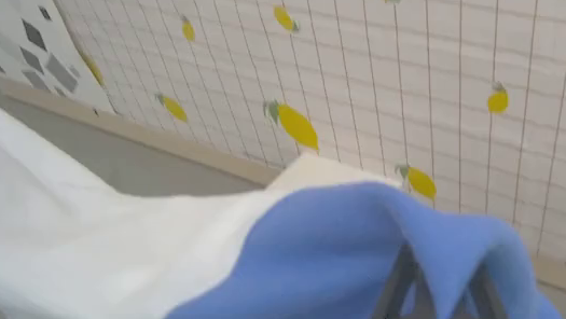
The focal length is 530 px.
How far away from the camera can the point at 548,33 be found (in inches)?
24.39

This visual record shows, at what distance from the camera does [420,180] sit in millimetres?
909

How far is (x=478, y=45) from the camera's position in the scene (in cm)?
69.4

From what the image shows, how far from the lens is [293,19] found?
0.89 m

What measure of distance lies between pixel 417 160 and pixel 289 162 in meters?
0.32

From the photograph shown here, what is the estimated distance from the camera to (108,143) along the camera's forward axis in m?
1.54

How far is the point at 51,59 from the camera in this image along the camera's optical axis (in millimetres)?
1483

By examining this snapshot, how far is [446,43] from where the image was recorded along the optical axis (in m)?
0.72

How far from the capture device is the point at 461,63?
726 mm

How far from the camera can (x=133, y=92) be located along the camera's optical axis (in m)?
1.35

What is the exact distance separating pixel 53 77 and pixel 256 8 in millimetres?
816

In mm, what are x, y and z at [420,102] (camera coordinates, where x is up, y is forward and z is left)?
(89, 814, -214)

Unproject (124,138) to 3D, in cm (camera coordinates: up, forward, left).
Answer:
(5.0, 154.5, 39.9)

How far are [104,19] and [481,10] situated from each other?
0.83m

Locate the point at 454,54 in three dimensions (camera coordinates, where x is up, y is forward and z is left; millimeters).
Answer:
(149, 726, -239)
